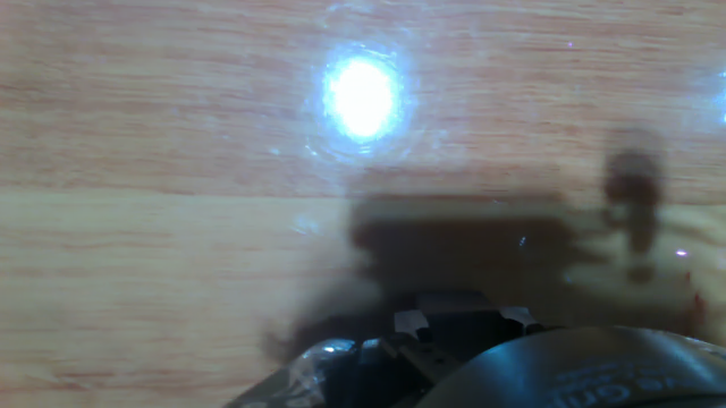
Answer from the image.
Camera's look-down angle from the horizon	85°
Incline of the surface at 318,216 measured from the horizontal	0°
